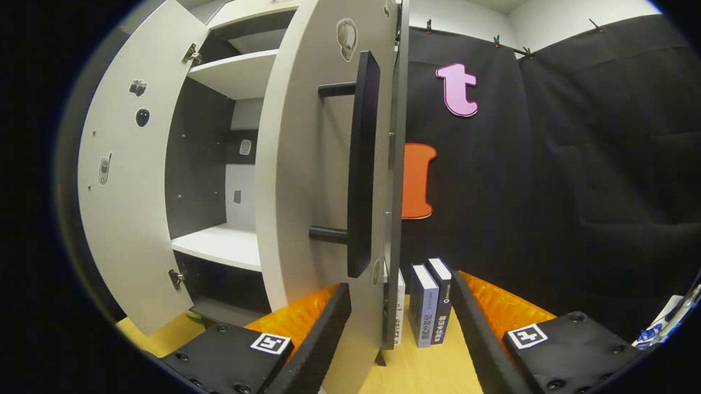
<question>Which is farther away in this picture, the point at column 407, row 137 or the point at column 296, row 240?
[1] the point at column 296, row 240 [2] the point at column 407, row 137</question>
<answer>2</answer>
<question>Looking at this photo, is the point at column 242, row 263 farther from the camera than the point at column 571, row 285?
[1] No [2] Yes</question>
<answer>1</answer>
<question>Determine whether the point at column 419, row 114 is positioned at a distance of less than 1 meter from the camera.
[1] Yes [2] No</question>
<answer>1</answer>
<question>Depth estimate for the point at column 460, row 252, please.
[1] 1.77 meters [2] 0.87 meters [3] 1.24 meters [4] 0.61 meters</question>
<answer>2</answer>
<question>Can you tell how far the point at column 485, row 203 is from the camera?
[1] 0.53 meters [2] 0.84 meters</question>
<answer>2</answer>
